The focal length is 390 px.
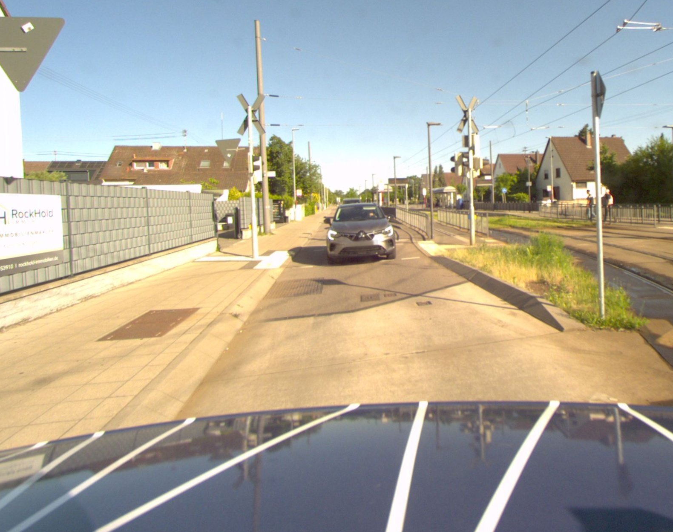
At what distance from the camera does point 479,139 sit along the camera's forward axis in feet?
38.2

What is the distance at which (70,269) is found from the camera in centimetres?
708

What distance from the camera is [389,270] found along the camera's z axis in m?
9.65

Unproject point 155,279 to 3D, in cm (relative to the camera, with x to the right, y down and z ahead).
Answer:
(-378, 21, 982)

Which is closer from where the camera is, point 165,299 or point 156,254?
point 165,299

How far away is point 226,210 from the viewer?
26.1 metres

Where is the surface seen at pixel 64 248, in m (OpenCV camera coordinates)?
(-3.91, -0.35, 6.90)

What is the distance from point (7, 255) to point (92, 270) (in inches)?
68.9

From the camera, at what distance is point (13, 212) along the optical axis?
5.94 m

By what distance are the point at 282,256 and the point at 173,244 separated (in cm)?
364

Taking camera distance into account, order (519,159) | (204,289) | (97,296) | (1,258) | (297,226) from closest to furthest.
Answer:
(1,258)
(97,296)
(204,289)
(297,226)
(519,159)

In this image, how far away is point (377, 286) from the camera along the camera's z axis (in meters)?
8.01

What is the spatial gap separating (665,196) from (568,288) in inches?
1148

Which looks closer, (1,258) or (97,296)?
(1,258)

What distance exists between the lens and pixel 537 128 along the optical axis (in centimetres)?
1982

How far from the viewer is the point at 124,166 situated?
5770cm

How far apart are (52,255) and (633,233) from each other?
654 inches

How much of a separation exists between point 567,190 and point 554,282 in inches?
1906

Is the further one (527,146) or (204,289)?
(527,146)

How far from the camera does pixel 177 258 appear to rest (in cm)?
1094

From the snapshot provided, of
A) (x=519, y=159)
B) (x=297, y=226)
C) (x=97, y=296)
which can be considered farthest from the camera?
(x=519, y=159)

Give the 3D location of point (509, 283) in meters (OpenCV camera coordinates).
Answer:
(3.05, 0.34, 6.45)

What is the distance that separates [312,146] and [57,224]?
53879mm
